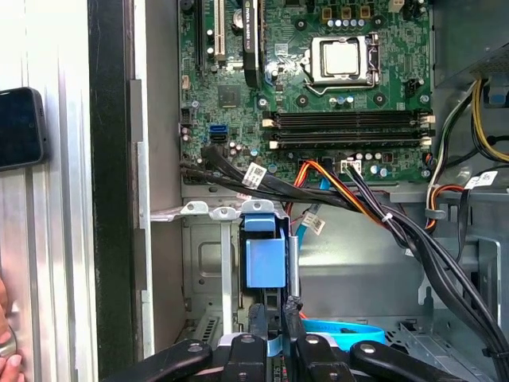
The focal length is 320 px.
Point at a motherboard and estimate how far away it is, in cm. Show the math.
Location: (290, 81)
Opposite edges: (180, 91), (430, 91)
Apparent size = 430 - 180 = 250 px
Physical size ~ 24.6 cm
Depth = focal length * physical size / apparent size = 320 * 24.6 / 250 = 31.5 cm
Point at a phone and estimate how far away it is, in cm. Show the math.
Location: (24, 142)
Opposite edges: (23, 87), (23, 165)
Apparent size = 165 - 87 = 78 px
Physical size ~ 8.0 cm
Depth = focal length * physical size / apparent size = 320 * 8.0 / 78 = 32.8 cm
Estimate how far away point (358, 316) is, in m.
0.329
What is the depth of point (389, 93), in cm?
30.6
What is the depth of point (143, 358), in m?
0.163
